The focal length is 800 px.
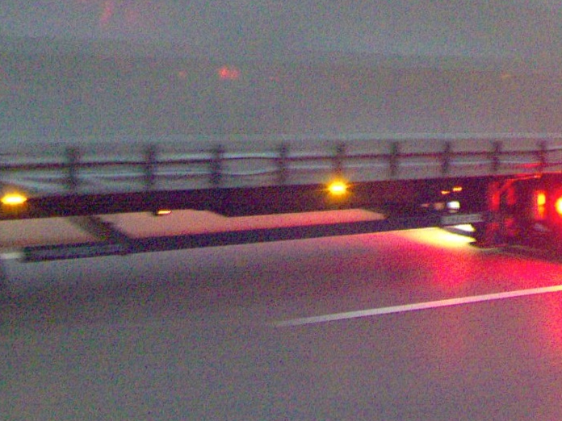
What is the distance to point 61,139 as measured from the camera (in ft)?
17.9

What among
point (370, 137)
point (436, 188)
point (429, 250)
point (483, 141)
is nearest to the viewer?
point (370, 137)

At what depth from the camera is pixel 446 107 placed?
22.2 feet

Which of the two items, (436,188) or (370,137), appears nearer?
(370,137)

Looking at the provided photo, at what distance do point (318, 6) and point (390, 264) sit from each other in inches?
114

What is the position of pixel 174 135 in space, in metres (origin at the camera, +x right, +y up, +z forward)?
(-0.75, 0.52, 5.78)

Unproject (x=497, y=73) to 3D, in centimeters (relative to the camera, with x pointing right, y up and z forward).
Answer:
(197, 118, 697)

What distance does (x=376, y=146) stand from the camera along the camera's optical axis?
652cm

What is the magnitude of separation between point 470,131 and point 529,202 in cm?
124

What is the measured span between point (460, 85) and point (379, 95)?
2.77 ft

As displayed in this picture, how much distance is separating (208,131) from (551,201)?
3469 millimetres

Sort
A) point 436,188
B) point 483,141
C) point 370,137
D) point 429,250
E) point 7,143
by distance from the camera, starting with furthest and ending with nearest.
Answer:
1. point 429,250
2. point 436,188
3. point 483,141
4. point 370,137
5. point 7,143

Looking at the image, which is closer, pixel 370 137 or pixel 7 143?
pixel 7 143

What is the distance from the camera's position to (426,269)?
25.1 feet

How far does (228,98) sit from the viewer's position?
5.96 meters

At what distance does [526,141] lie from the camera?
7.07 meters

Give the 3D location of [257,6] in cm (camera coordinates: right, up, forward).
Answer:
(-18, 149, 597)

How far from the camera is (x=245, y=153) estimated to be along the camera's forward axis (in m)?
6.08

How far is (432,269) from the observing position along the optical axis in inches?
300

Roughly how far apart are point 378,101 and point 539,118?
5.68 feet

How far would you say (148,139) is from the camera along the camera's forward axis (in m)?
5.70

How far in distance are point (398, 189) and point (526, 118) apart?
134 cm

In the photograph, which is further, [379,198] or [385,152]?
[379,198]
